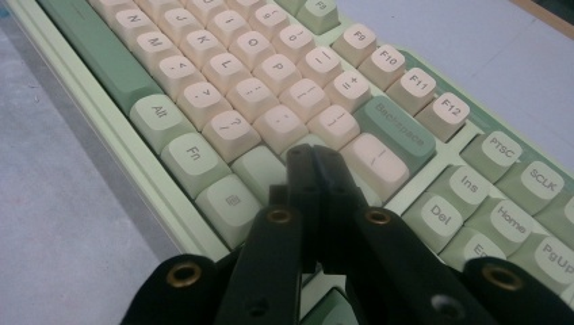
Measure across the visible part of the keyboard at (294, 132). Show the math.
Real size ≈ 21.7 cm
Edges: (77, 104), (559, 167)
Size in pixels = √((559 - 77)² + (167 - 104)²) = 486 px
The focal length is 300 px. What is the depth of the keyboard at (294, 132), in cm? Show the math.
Depth = focal length · real size / size in pixels = 300 · 21.7 / 486 = 13.4 cm
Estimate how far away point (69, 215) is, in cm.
11.5
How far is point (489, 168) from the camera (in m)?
0.125
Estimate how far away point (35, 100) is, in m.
0.138
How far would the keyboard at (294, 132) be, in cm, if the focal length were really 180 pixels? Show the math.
Depth = focal length · real size / size in pixels = 180 · 21.7 / 486 = 8.0 cm
